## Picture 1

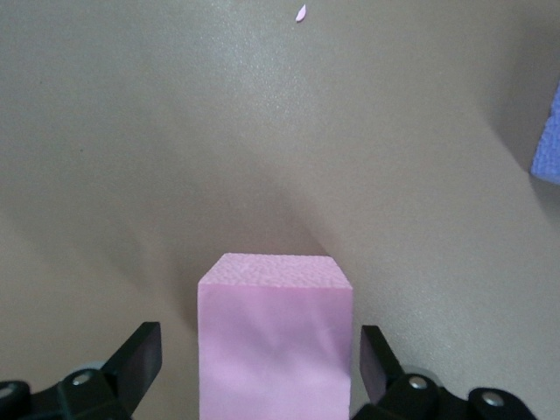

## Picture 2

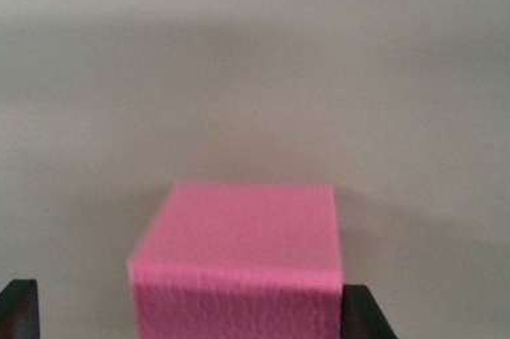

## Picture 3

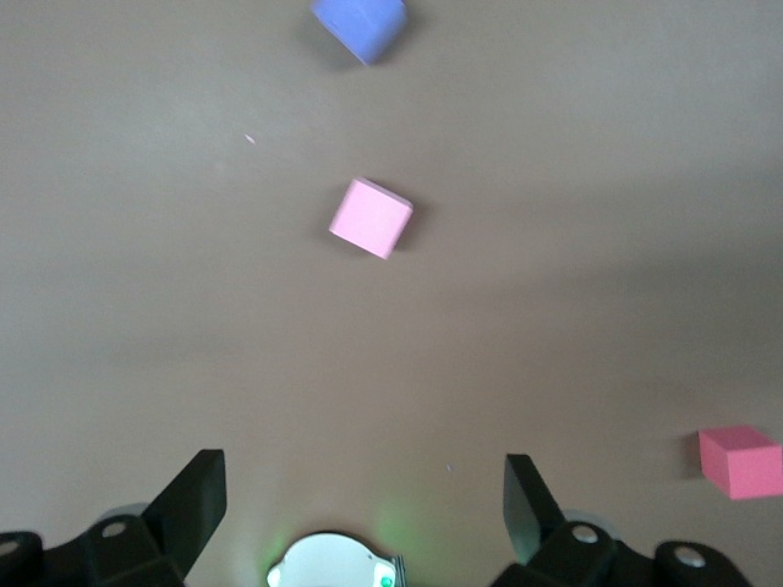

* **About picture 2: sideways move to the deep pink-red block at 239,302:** 0.6 in right
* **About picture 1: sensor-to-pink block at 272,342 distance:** 5.1 in
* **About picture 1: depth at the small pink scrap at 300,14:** 7.0 in
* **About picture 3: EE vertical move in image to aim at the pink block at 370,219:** up
